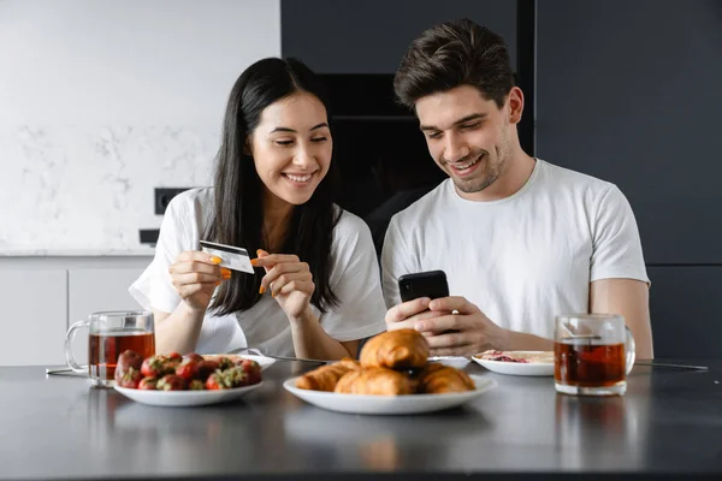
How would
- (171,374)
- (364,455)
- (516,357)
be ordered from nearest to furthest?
(364,455)
(171,374)
(516,357)

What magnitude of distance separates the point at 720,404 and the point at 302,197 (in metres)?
1.16

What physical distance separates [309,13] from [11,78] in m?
1.49

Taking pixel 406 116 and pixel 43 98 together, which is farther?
pixel 43 98

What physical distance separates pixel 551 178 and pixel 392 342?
4.03 ft

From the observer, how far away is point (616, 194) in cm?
212

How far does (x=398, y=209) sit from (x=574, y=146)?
24.0 inches

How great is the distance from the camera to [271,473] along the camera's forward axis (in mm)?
789

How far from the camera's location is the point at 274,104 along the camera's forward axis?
2072 millimetres

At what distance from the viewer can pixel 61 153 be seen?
3691mm

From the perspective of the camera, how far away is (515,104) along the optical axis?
2.22 metres

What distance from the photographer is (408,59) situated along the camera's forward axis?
213cm

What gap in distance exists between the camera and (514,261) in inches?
83.8

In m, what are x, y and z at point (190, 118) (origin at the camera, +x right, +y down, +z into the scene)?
(-0.71, -0.51, 3.71)

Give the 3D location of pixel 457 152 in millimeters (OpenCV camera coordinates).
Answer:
(225, -205, 2064)

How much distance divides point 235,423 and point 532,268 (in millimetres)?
1231

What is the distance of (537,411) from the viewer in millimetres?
1082

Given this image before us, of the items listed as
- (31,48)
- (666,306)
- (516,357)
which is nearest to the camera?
(516,357)

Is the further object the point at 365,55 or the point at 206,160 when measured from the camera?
the point at 206,160

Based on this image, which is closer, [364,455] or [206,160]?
[364,455]

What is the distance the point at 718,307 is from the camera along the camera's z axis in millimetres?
2861

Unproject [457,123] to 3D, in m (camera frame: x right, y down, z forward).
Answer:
(0.22, -0.27, 2.06)

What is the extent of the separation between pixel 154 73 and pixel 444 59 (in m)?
1.98
